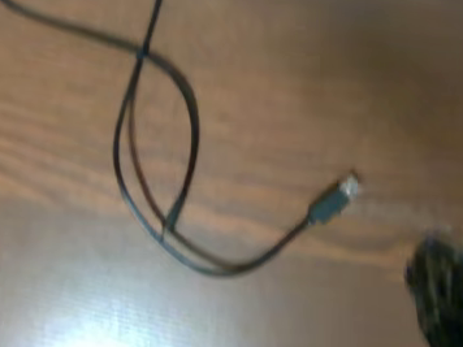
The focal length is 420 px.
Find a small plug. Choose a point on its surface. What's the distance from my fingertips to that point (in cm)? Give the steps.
Where the fingertips would meet: pixel (186, 279), depth ~ 9.5 cm
Small plug: pixel (337, 198), depth ~ 30.1 cm
Ahead = object depth - fingertip depth = 30.1 - 9.5 = 20.6 cm
Right of the fingertips ~ 10.8 cm
Down from the fingertips ~ 1.8 cm
Distance = sqrt(ahead**2 + right**2 + down**2) = sqrt(20.6**2 + 10.8**2 + 1.8**2) = 23.3 cm
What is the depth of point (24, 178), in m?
0.335
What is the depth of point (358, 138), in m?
0.308
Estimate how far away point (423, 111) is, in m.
0.306
